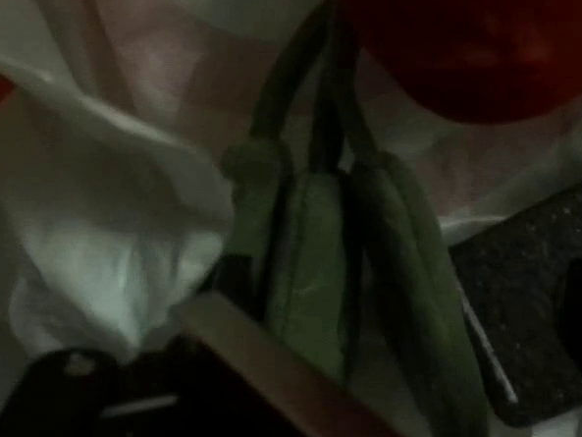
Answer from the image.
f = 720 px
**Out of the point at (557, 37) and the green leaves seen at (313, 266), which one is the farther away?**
I think the green leaves seen at (313, 266).

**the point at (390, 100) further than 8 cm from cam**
Yes

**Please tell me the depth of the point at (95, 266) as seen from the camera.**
The point at (95, 266) sits about 17.3 cm away.

